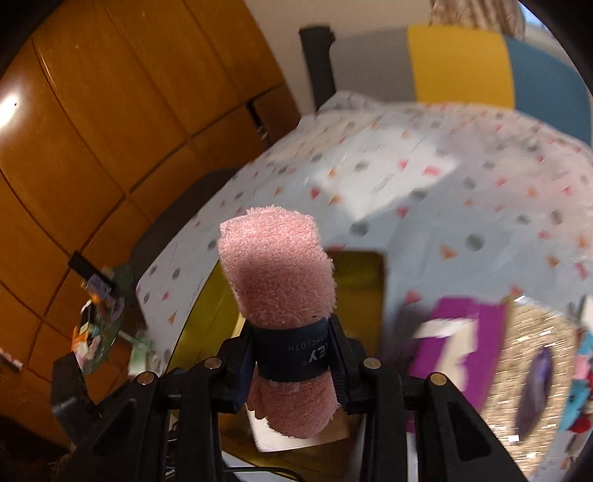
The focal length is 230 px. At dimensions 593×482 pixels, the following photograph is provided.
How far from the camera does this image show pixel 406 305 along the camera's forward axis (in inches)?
10.63

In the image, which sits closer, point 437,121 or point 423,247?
point 423,247

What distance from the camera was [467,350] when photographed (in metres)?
0.10

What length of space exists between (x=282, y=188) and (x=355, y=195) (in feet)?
0.63

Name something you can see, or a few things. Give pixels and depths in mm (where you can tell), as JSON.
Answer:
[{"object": "rolled pink towel", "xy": [276, 267], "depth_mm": 102}, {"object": "tin", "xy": [363, 274], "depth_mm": 314}, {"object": "dark blue paper band", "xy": [293, 352]}, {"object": "purple box", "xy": [463, 334], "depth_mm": 112}]

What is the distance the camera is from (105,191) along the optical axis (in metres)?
0.70

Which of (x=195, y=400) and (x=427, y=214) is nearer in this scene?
(x=195, y=400)

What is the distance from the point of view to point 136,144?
0.74m

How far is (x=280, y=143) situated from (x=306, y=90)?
2.395 feet

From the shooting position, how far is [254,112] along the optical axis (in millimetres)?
1108

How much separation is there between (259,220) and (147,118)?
1.07m

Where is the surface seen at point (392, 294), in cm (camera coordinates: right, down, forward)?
(13.8, 4.9, 28.9)

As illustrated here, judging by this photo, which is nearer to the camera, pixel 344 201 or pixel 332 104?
pixel 344 201

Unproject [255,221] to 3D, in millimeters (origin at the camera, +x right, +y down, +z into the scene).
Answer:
(-17, -18, 110)

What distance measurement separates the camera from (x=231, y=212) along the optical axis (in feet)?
1.95

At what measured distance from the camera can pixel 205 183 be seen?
85.1cm

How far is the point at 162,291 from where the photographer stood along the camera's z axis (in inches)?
19.83

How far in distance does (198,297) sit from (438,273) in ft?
1.23
